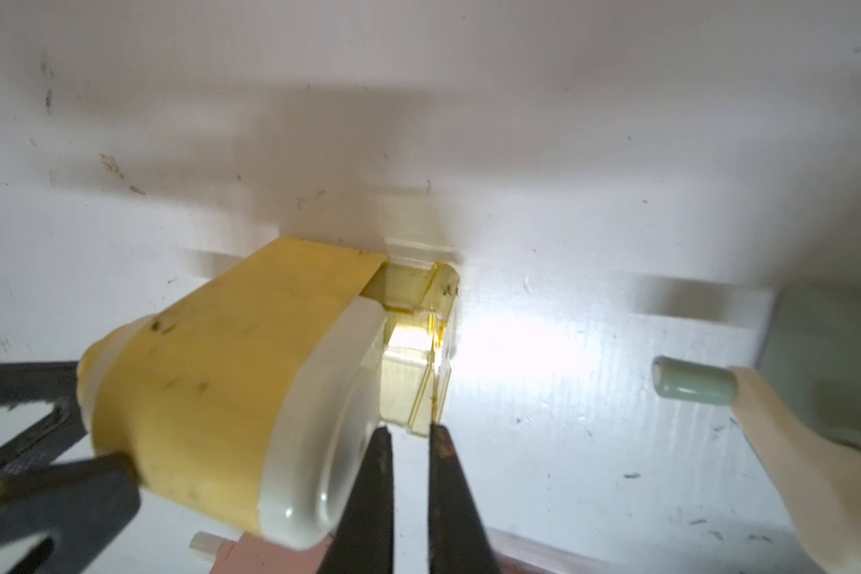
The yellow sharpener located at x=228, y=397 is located 4.4 cm from the end effector's fingertips.
